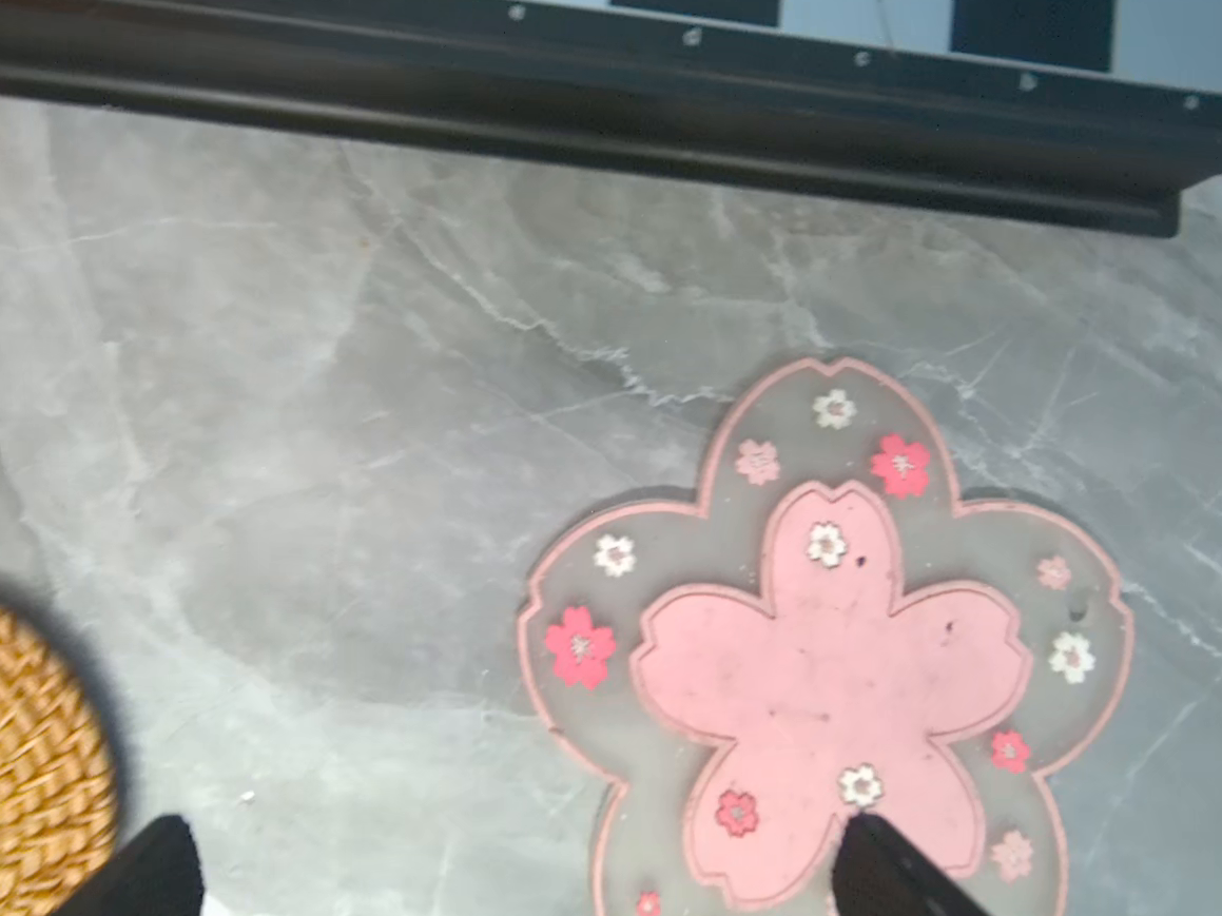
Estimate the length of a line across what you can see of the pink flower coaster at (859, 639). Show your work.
Real size ≈ 14.6 cm
Opposite edges: (578, 758), (1119, 598)
Apparent size = √((1119 - 578)² + (758 - 598)²) = 564 px
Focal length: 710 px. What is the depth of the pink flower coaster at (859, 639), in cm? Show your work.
Depth = focal length × real size / apparent size = 710 × 14.6 / 564 = 18.4 cm
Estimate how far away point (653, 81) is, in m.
0.145
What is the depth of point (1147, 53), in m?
0.149
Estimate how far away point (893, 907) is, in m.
0.081
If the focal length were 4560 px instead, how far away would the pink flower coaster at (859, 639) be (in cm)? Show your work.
Depth = focal length × real size / apparent size = 4560 × 14.6 / 564 = 118.0 cm
